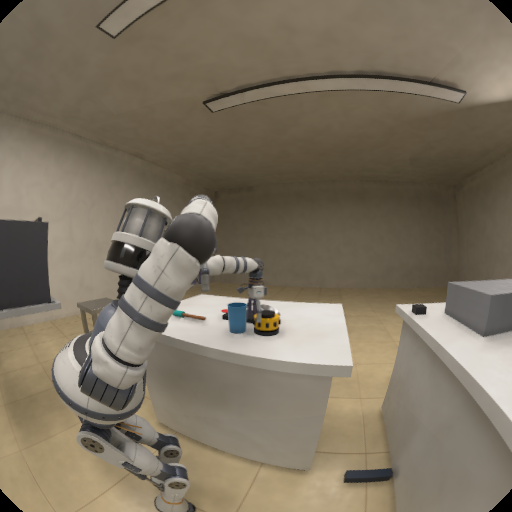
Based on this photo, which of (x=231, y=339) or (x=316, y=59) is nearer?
(x=231, y=339)

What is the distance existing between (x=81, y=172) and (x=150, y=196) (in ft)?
6.758

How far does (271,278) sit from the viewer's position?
7136 millimetres

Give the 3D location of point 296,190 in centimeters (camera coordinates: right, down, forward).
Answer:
(137.4, -222.2, 675.5)

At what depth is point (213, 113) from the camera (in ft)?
9.597

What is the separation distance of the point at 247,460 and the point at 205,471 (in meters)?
0.253

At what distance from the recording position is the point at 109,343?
0.762ft

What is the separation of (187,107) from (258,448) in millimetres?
4076

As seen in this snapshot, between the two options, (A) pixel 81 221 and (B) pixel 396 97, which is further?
(A) pixel 81 221

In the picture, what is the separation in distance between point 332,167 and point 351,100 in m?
2.941

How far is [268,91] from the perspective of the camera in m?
2.272

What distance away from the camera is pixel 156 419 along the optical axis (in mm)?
1053

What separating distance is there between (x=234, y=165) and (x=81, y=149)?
3904mm

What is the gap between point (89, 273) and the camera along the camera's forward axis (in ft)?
10.593

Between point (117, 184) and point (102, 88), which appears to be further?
point (117, 184)

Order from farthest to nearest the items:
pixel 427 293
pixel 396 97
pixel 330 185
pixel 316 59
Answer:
pixel 330 185
pixel 427 293
pixel 396 97
pixel 316 59

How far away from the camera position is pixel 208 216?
351mm

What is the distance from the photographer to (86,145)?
2.826 meters

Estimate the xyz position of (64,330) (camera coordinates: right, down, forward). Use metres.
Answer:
(-2.969, 1.155, 2.115)

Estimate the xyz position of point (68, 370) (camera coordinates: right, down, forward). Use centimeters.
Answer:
(-43.4, 26.5, 29.0)

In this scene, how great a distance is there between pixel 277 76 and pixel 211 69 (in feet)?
2.880

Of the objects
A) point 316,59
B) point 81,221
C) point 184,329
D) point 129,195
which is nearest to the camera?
point 184,329

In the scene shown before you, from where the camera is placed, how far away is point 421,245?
5.332 meters
